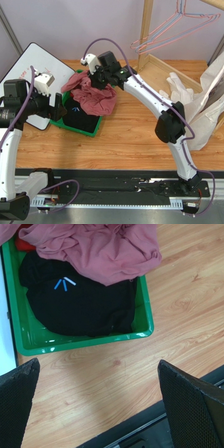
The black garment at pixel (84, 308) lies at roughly 379 millimeters from the camera.
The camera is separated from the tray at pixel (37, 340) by 395 millimeters.
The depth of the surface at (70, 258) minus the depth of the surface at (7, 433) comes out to 248 millimeters.
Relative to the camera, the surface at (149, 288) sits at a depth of 448 millimeters.
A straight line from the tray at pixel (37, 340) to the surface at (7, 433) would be 317 millimeters long.
